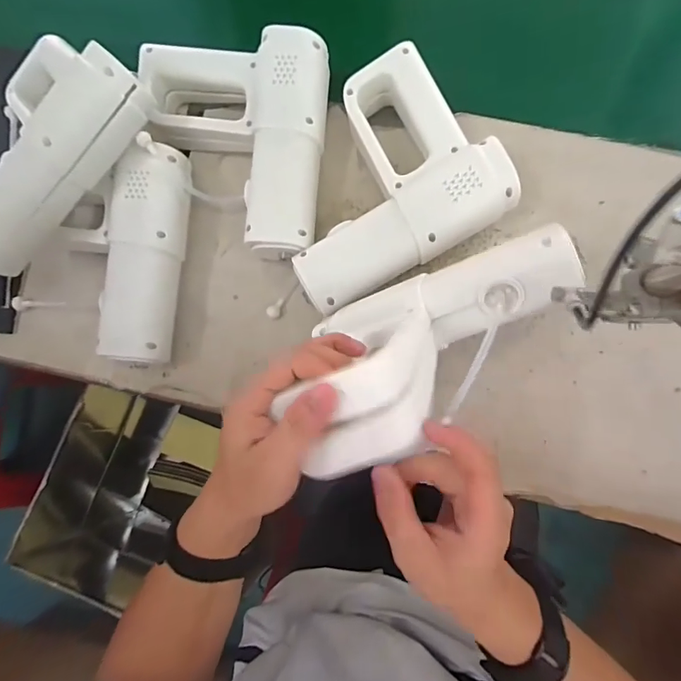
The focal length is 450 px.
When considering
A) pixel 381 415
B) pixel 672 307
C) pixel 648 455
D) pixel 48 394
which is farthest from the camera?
pixel 48 394

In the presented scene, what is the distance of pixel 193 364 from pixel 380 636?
1.067 feet

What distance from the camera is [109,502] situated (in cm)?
102.0

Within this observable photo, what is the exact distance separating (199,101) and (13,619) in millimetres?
1092

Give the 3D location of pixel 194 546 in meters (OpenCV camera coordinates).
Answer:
(-0.095, 0.135, 0.292)

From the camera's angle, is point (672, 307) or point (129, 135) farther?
point (129, 135)

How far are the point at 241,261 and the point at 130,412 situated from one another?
2.304ft

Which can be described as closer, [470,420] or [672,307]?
[672,307]

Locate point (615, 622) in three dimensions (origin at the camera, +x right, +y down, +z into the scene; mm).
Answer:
(504, 517, 823)

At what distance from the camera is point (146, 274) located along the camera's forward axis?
42.2 centimetres

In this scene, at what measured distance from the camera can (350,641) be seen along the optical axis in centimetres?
41.9

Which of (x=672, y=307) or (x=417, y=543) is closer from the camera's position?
(x=672, y=307)

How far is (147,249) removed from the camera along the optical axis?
418mm

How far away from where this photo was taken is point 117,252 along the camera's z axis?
0.42 metres

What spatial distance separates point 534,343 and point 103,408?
0.90 metres

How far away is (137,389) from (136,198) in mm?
189

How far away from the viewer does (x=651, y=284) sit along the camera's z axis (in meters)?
0.20

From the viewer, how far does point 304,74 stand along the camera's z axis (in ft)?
1.38

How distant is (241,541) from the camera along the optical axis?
1.005 feet

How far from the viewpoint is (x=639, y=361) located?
41.4 centimetres

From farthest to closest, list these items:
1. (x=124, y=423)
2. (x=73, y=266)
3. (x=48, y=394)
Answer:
(x=48, y=394) > (x=124, y=423) > (x=73, y=266)

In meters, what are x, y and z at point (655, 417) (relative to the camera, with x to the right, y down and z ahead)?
(0.285, 0.070, 0.406)

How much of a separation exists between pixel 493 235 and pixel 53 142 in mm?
401
